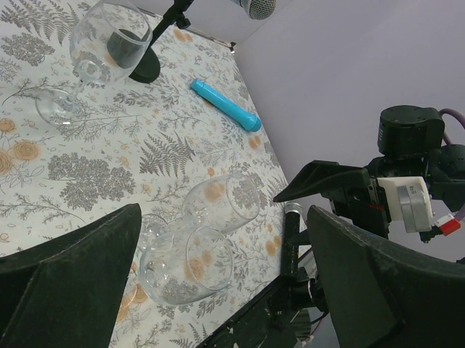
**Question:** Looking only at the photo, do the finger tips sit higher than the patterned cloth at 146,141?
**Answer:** No

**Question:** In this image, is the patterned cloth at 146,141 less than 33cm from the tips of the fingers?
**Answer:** No

